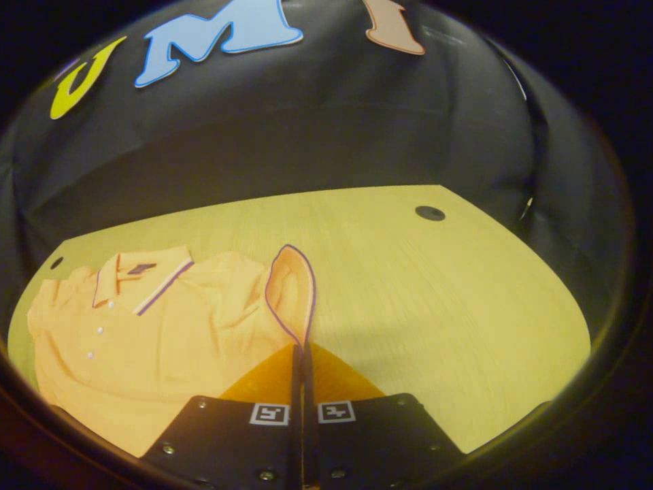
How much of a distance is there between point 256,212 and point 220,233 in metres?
0.077

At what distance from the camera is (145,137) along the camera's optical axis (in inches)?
10.52

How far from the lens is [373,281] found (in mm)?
213

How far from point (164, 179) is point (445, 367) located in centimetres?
54.2

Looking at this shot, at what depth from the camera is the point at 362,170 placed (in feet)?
1.347

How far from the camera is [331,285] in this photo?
210 millimetres

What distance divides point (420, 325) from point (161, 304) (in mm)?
261

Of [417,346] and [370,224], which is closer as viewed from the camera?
[417,346]

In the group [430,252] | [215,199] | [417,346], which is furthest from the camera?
[215,199]

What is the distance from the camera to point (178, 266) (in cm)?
22.3

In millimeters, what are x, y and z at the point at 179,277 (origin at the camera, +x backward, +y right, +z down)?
(-217, -175, 44)

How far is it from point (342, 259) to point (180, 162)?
0.370 metres

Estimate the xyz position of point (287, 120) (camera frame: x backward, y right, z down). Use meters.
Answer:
(-0.324, -0.062, -0.251)

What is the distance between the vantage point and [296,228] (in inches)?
11.90

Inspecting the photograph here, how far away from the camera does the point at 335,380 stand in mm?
91

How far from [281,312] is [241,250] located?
121 mm

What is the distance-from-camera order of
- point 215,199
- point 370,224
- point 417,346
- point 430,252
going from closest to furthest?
point 417,346 → point 430,252 → point 370,224 → point 215,199

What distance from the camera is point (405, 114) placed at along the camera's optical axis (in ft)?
1.110

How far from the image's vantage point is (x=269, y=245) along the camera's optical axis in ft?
0.883

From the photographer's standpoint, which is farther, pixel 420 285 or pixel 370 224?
pixel 370 224

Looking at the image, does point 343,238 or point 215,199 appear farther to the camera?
point 215,199

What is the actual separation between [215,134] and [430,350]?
18.25 inches

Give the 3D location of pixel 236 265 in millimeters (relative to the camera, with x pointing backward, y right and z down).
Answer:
(-235, -104, 27)
